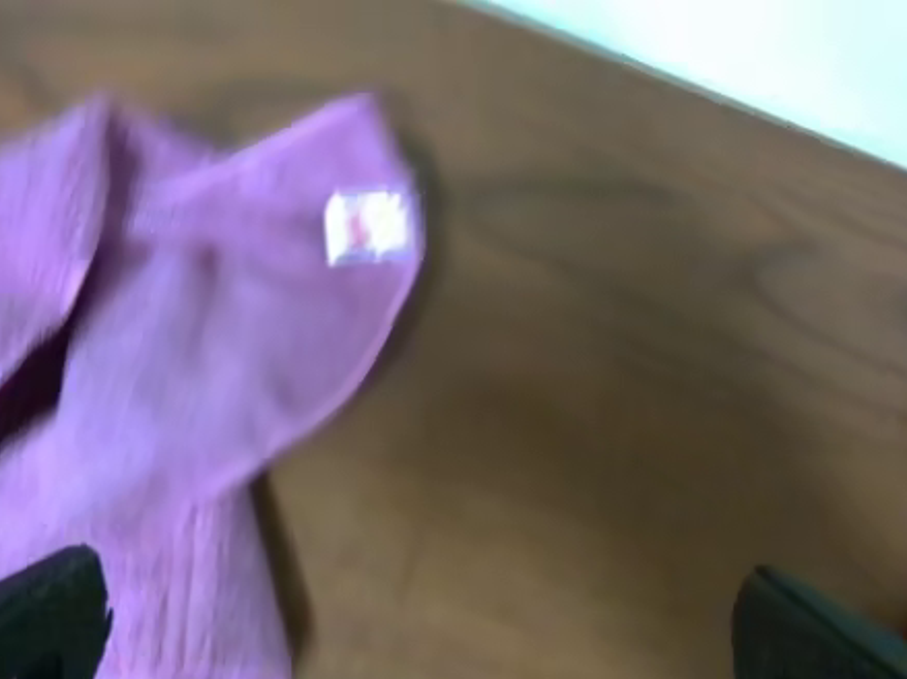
distance left right from fingers to the tag at (x=368, y=223)?
Best guess: 2.1 cm left.
Find the distance between the tag at (x=368, y=223) and the camera.
Somewhere near 26.8 cm.
Which way in the onboard image, up or down, gets the tool pointing at the tag at (x=368, y=223)?
Up.
